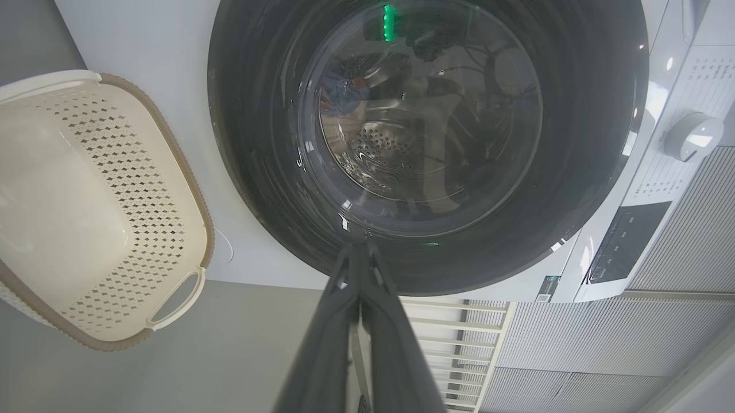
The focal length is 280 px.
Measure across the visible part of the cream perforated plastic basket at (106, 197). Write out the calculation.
True span ~ 29.4 cm
Edge pixels: (106, 74), (106, 349)
Span in pixels = 349 - 74 = 275 px
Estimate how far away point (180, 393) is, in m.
0.520
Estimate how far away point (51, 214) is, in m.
0.341
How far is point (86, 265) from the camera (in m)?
0.382
